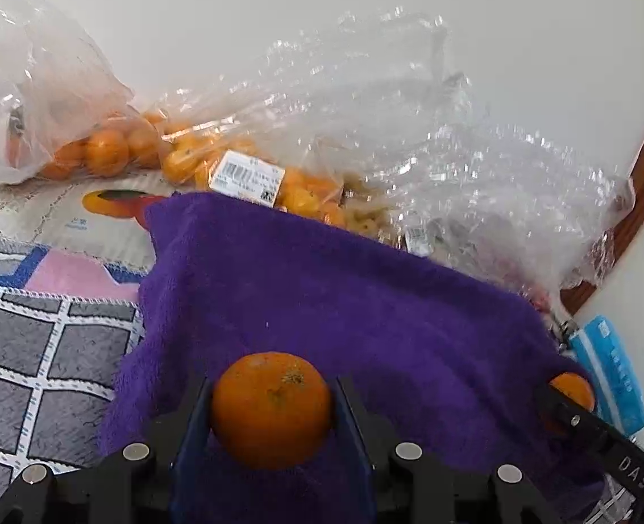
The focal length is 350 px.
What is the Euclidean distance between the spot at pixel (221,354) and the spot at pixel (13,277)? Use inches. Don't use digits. Five inches
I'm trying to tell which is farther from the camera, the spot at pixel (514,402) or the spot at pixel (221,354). The spot at pixel (514,402)
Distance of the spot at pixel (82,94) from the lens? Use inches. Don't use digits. Seven inches
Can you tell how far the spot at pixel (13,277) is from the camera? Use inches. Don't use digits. Five inches
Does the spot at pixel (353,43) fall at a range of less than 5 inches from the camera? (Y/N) N
